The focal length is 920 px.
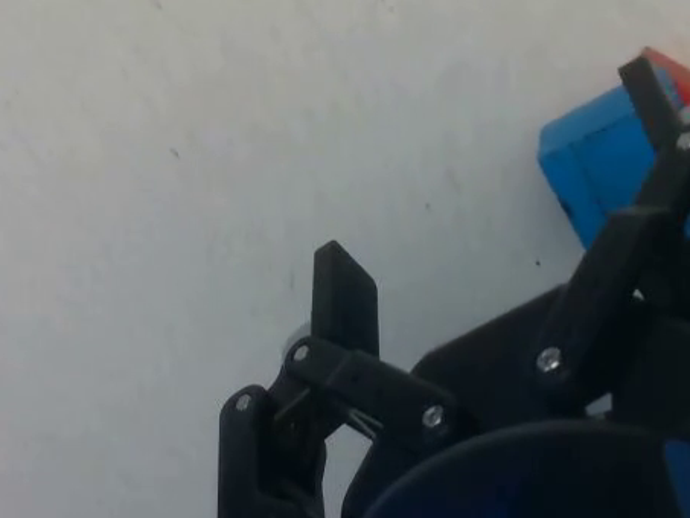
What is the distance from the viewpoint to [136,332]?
1.636 feet

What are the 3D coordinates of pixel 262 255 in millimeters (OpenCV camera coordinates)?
(-41, -2, 464)

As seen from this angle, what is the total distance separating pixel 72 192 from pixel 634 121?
289 mm

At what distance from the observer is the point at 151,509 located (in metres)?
0.543

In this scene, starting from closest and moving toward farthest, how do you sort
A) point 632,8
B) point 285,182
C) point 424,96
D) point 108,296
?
point 632,8
point 424,96
point 285,182
point 108,296

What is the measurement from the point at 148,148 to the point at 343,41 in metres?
0.111

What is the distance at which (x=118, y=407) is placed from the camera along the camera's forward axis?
1.707 ft

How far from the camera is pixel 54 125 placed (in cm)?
46.3

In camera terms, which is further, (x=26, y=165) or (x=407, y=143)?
(x=26, y=165)

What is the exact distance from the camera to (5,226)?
492 millimetres

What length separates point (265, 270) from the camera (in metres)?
0.467

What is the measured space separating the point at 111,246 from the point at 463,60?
20.3 cm

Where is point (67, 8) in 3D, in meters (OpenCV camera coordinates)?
(-0.127, -0.114, 0.439)

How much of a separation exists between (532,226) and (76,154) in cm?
22.5

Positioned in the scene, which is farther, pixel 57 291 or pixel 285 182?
pixel 57 291

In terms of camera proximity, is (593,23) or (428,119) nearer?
(593,23)

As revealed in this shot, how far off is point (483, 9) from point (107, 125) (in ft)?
0.615

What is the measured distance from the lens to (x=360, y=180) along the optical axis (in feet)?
1.435

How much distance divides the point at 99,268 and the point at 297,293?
0.349 feet

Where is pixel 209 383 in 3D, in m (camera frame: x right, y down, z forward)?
(-0.073, 0.067, 0.500)

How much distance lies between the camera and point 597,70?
394mm

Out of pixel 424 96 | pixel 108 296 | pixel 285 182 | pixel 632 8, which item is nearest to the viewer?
pixel 632 8

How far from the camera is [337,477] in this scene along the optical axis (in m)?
0.510
